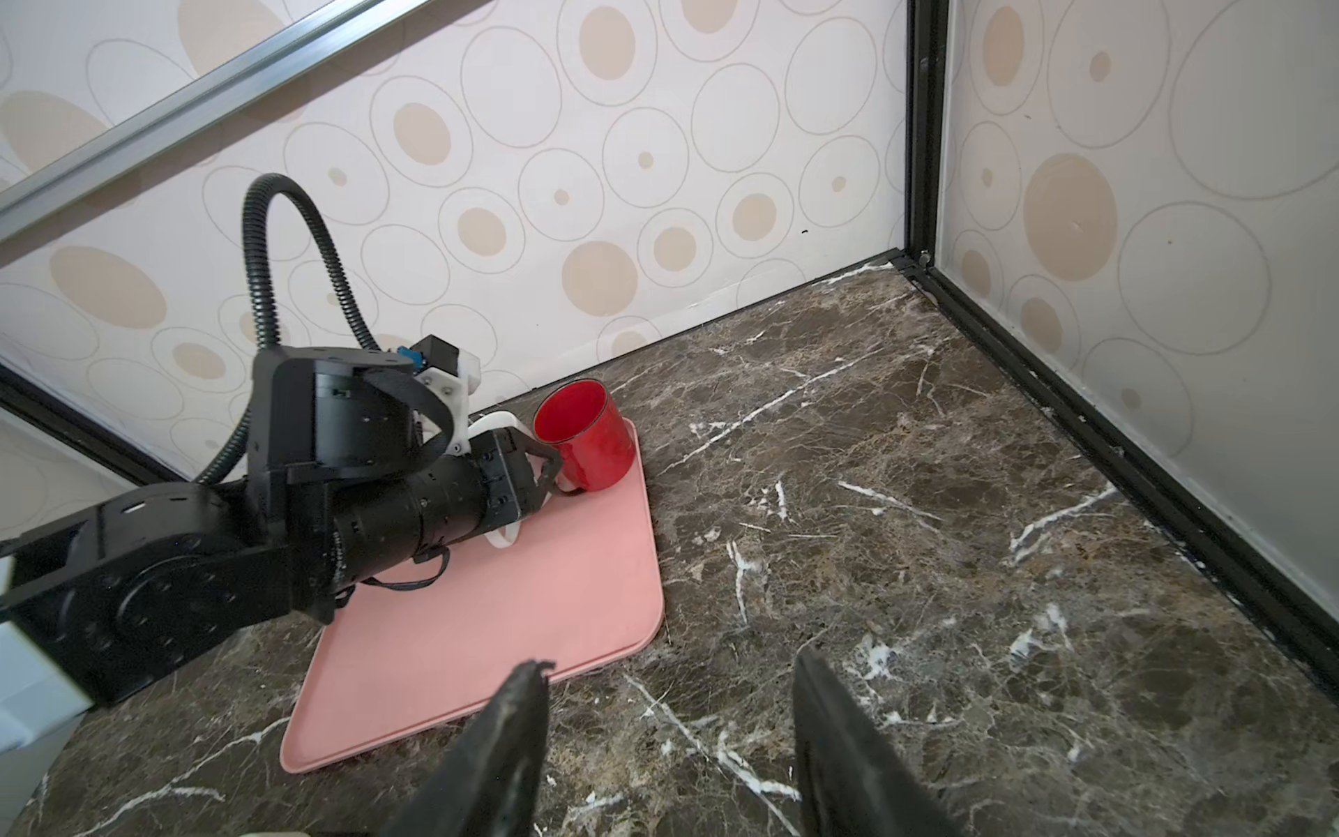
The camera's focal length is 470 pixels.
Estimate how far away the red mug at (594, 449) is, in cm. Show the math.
Actual size ≈ 11.5 cm
Edges: (556, 391), (616, 482)
Size in pixels = sqrt((616 - 556)^2 + (482 - 391)^2) = 109 px
Depth = focal length * actual size / size in pixels = 470 * 11.5 / 109 = 49.6 cm
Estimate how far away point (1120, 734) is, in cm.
26.1
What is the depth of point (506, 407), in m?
0.692
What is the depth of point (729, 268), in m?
0.657
